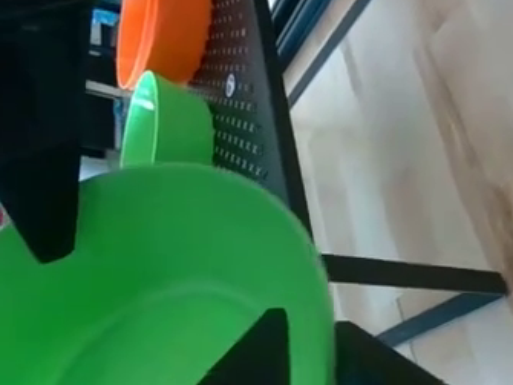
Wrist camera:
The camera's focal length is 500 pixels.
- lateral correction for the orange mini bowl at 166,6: Left
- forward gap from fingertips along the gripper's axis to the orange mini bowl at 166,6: 306 mm
